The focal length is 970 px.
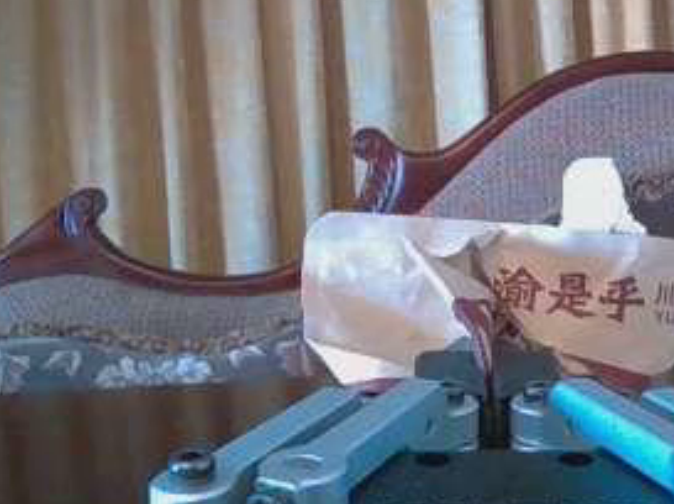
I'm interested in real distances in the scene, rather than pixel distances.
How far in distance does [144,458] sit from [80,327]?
1.258m

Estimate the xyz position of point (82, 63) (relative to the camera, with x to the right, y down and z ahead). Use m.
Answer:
(-0.626, -0.472, 2.429)

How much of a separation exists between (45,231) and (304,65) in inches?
29.93

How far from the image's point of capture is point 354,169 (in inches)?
93.18

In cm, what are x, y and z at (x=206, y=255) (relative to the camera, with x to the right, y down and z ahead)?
(-31.8, 0.4, 245.6)

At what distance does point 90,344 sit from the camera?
1.706m

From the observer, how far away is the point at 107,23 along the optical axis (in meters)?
2.408

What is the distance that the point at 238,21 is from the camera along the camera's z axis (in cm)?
236.0

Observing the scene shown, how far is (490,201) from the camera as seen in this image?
1.754 meters

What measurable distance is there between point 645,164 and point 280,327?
70.5 cm

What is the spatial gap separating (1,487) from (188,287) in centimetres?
139.2

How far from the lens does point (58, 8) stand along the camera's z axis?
242.1 centimetres

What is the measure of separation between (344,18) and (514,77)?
1.444 ft

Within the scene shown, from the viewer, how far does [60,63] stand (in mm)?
2439

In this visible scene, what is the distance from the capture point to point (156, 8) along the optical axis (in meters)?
2.386

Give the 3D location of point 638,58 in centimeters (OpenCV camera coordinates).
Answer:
(56.8, -36.4, 175.3)

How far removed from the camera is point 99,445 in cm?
57.2
